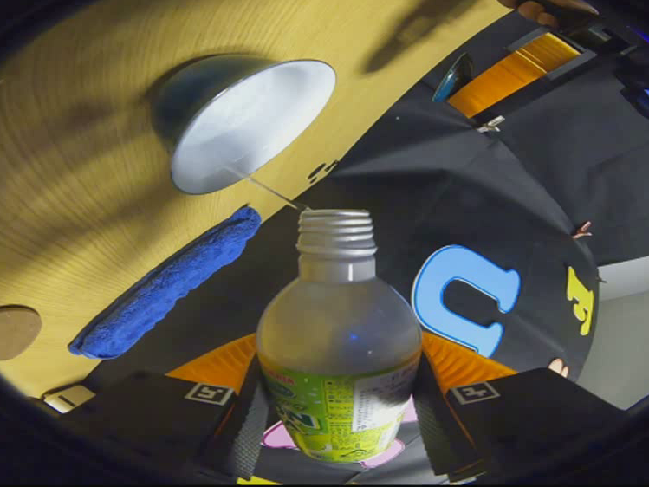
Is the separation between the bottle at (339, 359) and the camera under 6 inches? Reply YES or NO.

YES

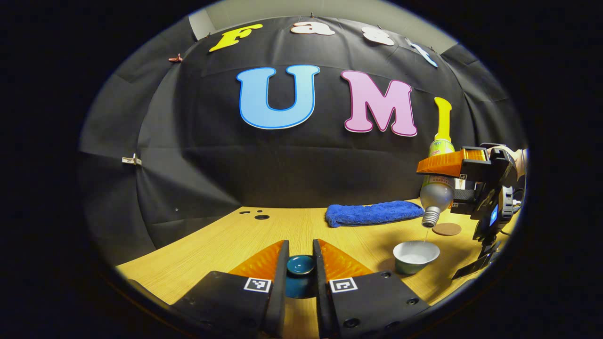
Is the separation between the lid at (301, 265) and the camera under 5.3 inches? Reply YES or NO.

YES

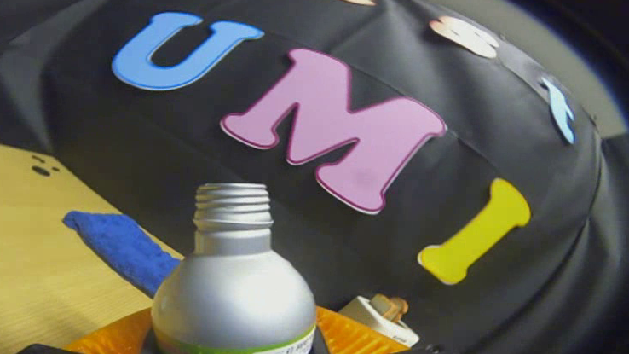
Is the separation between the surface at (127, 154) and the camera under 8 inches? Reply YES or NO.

NO

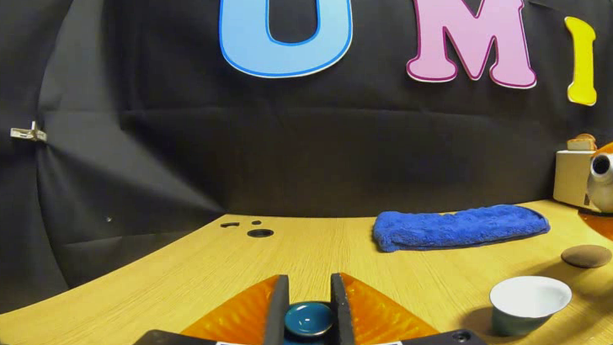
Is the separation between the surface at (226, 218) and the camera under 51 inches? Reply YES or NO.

YES

